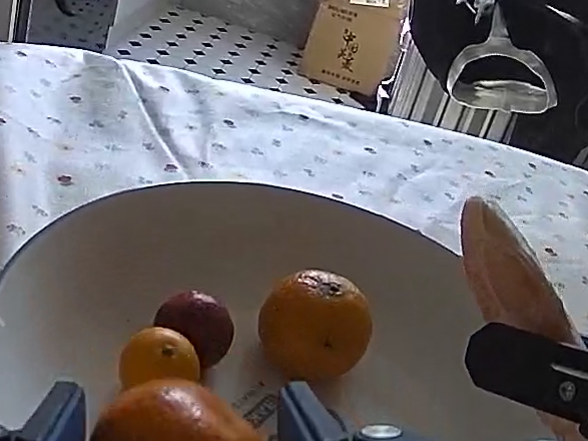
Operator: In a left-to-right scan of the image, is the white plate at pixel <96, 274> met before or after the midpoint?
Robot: before
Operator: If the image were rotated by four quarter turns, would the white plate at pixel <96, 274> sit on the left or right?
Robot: left
